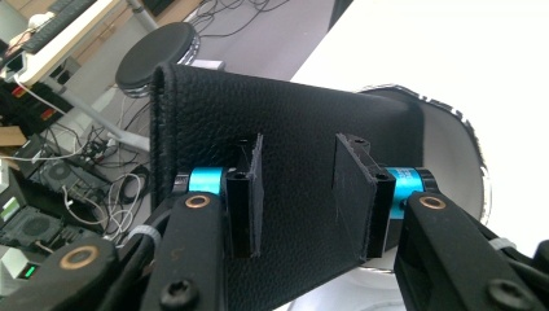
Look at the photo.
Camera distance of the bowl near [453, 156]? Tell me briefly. From where the picture was taken, the bowl near [453, 156] is about 193 millimetres away.
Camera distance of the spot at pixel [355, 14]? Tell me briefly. From where the picture was taken, the spot at pixel [355, 14] is about 429 millimetres away.
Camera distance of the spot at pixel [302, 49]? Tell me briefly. From where the picture was taken, the spot at pixel [302, 49] is about 1464 millimetres away.
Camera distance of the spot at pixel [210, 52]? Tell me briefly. From where the picture was taken, the spot at pixel [210, 52] is about 1823 millimetres away.
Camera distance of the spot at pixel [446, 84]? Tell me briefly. From where the picture was taken, the spot at pixel [446, 84] is about 301 millimetres away.
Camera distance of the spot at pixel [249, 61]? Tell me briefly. From where the picture was taken, the spot at pixel [249, 61] is about 1595 millimetres away.
